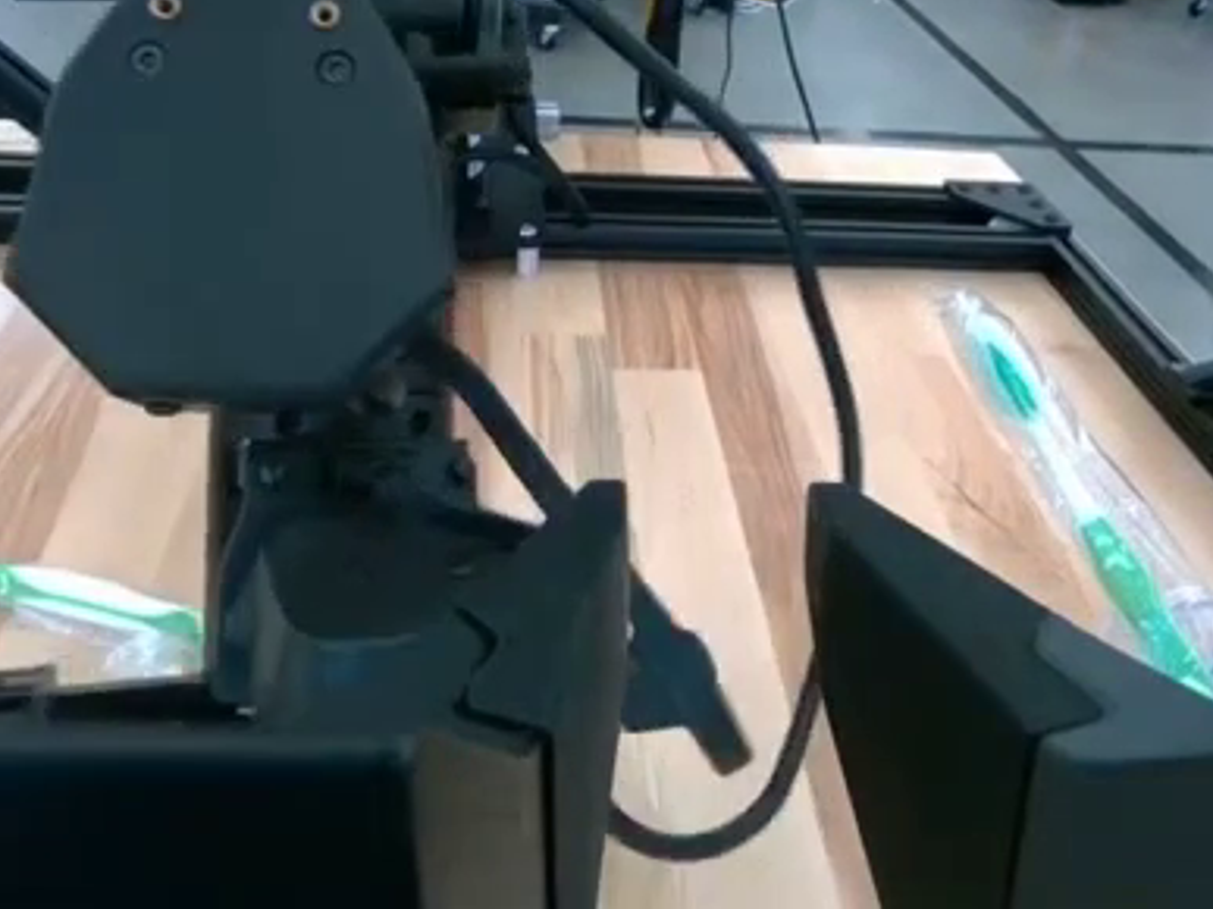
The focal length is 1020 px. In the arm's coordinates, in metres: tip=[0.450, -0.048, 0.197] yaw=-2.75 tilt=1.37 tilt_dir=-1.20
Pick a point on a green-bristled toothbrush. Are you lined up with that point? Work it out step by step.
Green-bristled toothbrush: at (32, 590)
Spot straight below the gripper: below the image
Offset right in the image ≈ -0.201 m
Offset up in the image ≈ 0.171 m
Image right, in the arm's axes = (cos(yaw), sin(yaw)) = (cos(-2.75), sin(-2.75)) = (-0.924, -0.382)
Image up, in the arm's axes = (-sin(yaw), cos(yaw)) = (0.382, -0.924)
Move = offset right · image right + offset up · image up = -0.201 · (-0.924, -0.382) + 0.171 · (0.382, -0.924) = (0.251, -0.081) m
Goal = tip + move = (0.450, -0.048) + (0.251, -0.081) = (0.701, -0.129) m
Distance to move = √(0.251² + (-0.081)²) = 0.264 m
Lined up (within 0.02 m)? 0.264 ≥ 0.02, so no
